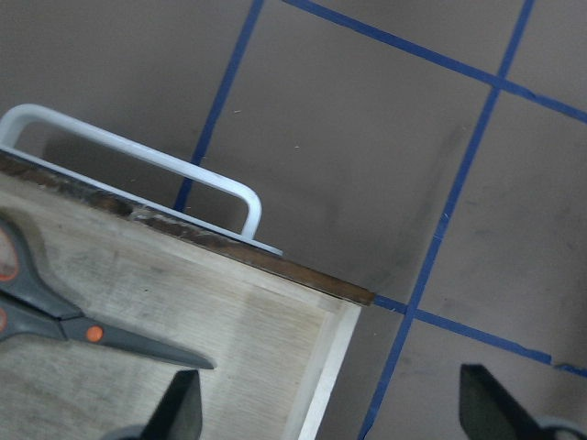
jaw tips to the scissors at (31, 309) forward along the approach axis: 11.1cm
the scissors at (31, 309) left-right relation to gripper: left
